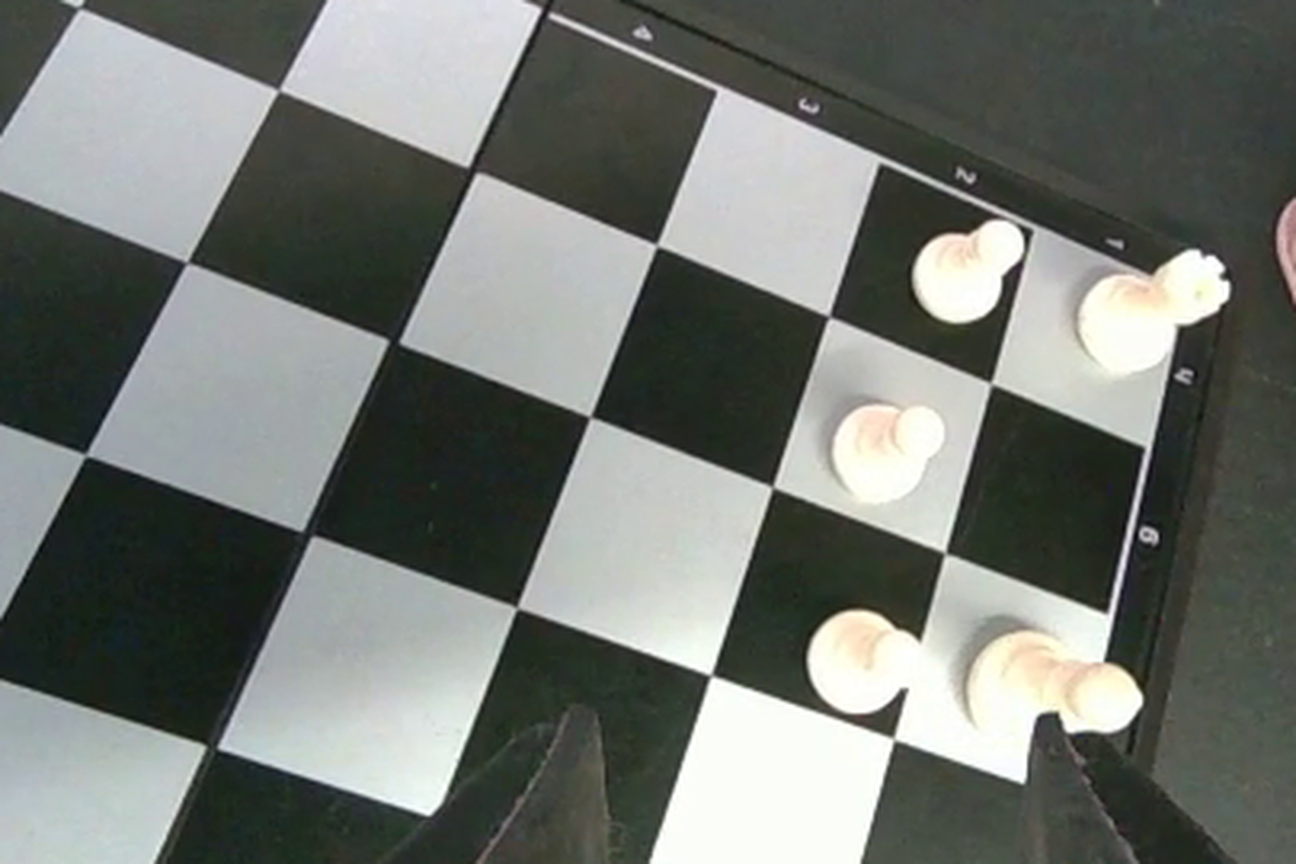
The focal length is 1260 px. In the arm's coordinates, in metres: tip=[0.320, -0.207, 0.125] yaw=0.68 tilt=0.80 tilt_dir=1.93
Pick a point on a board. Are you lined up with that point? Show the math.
Board: pixel (334, 337)
Going straight down, the gripper lands at: (616, 773)
Gap right in the image ≈ -0.047 m
Gap up in the image ≈ 0.063 m
Image right, in the arm's axes = (cos(yaw), sin(yaw)) = (cos(0.68), sin(0.68)) = (0.778, 0.629)
Image up, in the arm's axes = (-sin(yaw), cos(yaw)) = (-0.629, 0.778)
Move = gap right * image right + gap up * image up = -0.047 * (0.778, 0.629) + 0.063 * (-0.629, 0.778) = (-0.076, 0.019) m
New position = tip + move = (0.320, -0.207) + (-0.076, 0.019) = (0.244, -0.188) m
Length of the move = sqrt((-0.076)^2 + 0.019^2) = 0.078 m
Lined up (within 0.02 m)? 0.078 >= 0.02, so no
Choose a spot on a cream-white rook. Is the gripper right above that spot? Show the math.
Cream-white rook: pixel (1131, 315)
Going straight down, the gripper lands at: (616, 773)
Gap right in the image ≈ 0.083 m
Gap up in the image ≈ 0.078 m
Image right, in the arm's axes = (cos(yaw), sin(yaw)) = (cos(0.68), sin(0.68)) = (0.778, 0.629)
Image up, in the arm's axes = (-sin(yaw), cos(yaw)) = (-0.629, 0.778)
Move = gap right * image right + gap up * image up = 0.083 * (0.778, 0.629) + 0.078 * (-0.629, 0.778) = (0.016, 0.113) m
New position = tip + move = (0.320, -0.207) + (0.016, 0.113) = (0.336, -0.094) m
Length of the move = sqrt(0.016^2 + 0.113^2) = 0.114 m
Lined up (within 0.02 m)? 0.114 >= 0.02, so no
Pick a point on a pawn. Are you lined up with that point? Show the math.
Pawn: pixel (958, 273)
Going straight down, the gripper lands at: (616, 773)
Gap right in the image ≈ 0.052 m
Gap up in the image ≈ 0.082 m
Image right, in the arm's axes = (cos(yaw), sin(yaw)) = (cos(0.68), sin(0.68)) = (0.778, 0.629)
Image up, in the arm's axes = (-sin(yaw), cos(yaw)) = (-0.629, 0.778)
Move = gap right * image right + gap up * image up = 0.052 * (0.778, 0.629) + 0.082 * (-0.629, 0.778) = (-0.011, 0.097) m
New position = tip + move = (0.320, -0.207) + (-0.011, 0.097) = (0.309, -0.110) m
Length of the move = sqrt((-0.011)^2 + 0.097^2) = 0.098 m
Lined up (within 0.02 m)? 0.098 >= 0.02, so no
